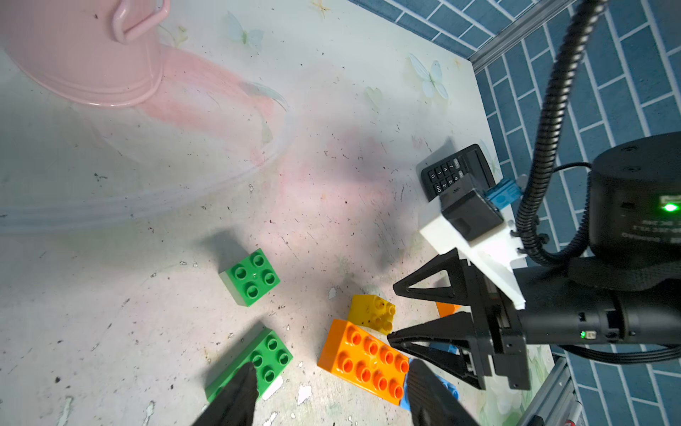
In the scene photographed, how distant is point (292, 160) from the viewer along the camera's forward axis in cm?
27.1

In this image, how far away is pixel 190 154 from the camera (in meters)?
0.216

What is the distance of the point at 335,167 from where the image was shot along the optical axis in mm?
303

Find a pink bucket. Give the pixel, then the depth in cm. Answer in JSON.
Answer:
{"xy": [84, 48], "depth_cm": 14.6}

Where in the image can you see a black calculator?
[457,169]

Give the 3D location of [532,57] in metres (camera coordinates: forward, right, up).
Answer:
(0.556, 0.467, 0.374)

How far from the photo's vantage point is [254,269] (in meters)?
0.190

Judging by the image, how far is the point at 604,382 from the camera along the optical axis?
522 mm

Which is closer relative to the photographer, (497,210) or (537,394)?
(497,210)

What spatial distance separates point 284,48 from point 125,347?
32.7cm

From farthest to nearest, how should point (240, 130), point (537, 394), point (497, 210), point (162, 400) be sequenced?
point (537, 394), point (240, 130), point (162, 400), point (497, 210)

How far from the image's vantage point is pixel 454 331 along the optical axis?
0.627ft

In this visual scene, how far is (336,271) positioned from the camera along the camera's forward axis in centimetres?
27.5

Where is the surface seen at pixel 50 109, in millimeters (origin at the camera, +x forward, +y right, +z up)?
(172, -204, 82)

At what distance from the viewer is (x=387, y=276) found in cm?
31.6

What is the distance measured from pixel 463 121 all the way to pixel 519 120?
0.198 meters

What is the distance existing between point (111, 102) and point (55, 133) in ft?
0.136

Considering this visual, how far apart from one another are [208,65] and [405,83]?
0.328 m

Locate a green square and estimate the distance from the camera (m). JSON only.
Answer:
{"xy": [250, 276], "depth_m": 0.188}

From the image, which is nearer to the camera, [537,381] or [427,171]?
[427,171]
